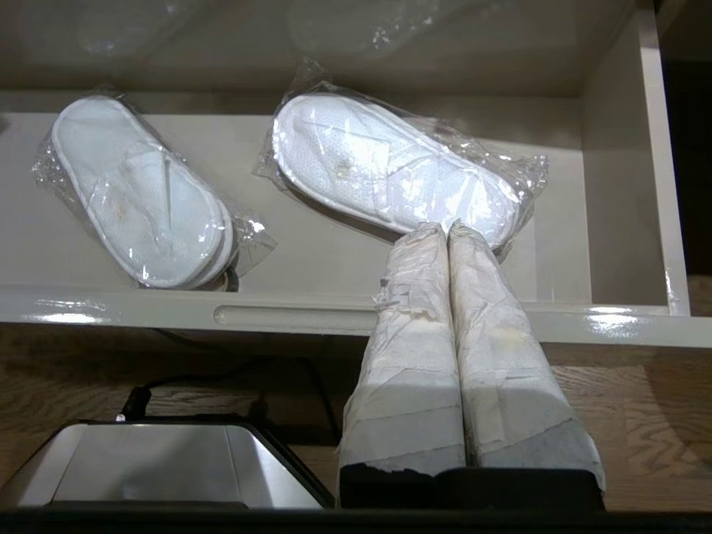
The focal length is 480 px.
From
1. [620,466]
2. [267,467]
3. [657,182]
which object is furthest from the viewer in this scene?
[620,466]

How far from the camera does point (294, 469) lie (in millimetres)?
597

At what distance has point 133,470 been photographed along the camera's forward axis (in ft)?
2.001

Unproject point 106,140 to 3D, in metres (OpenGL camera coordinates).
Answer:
(-0.266, 0.136, -0.542)

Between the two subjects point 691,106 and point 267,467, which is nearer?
point 267,467

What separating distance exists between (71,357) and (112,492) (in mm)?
405

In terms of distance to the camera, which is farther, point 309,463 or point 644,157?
point 309,463

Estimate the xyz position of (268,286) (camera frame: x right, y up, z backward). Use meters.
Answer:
(-0.090, -0.021, -0.514)

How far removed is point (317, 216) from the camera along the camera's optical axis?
52.8 cm

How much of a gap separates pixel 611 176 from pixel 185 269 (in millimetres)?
416

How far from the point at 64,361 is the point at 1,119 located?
0.486 meters

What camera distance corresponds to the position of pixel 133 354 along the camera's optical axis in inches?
35.98

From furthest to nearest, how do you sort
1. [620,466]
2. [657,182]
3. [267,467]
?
[620,466] > [267,467] > [657,182]

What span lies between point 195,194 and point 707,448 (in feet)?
2.920

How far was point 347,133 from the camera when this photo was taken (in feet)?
1.627

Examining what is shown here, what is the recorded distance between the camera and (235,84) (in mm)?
565

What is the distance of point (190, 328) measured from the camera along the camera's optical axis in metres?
0.299

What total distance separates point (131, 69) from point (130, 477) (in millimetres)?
479

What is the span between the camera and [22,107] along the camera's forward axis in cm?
60.7

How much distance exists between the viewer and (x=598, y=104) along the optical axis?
1.533 feet

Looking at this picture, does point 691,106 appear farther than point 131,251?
Yes

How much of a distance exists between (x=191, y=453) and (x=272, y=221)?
1.009ft

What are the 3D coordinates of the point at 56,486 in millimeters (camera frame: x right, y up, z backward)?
(-363, -268, -618)
